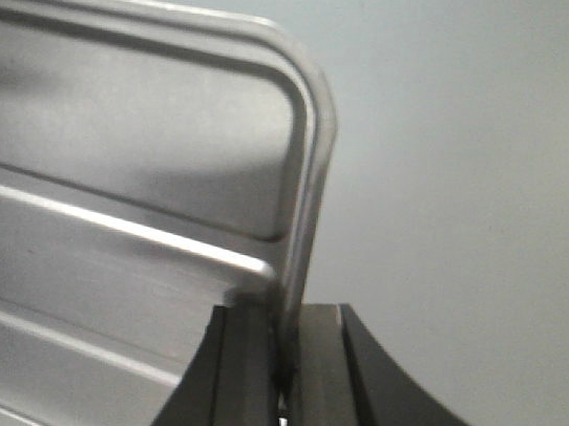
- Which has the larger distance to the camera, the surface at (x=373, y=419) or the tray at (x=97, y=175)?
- the tray at (x=97, y=175)
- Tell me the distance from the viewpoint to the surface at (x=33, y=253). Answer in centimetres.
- about 14.5 centimetres
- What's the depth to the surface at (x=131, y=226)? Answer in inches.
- about 5.2 inches
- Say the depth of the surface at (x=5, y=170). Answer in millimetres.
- about 142 millimetres
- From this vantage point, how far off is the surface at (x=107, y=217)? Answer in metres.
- about 0.135 metres
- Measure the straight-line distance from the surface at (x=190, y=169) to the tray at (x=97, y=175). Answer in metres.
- about 0.027 metres
